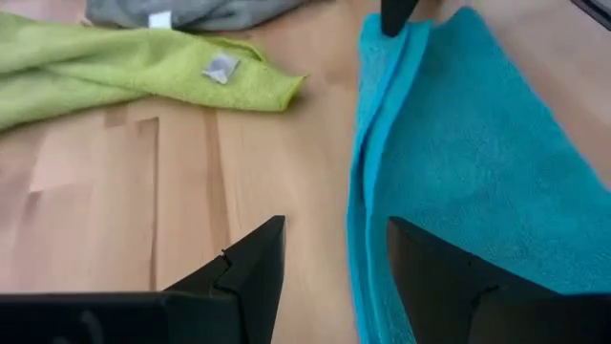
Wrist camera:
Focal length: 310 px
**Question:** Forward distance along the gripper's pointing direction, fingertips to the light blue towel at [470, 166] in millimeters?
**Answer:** That'd be 82 mm.

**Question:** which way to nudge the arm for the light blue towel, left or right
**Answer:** Confirmed: right.

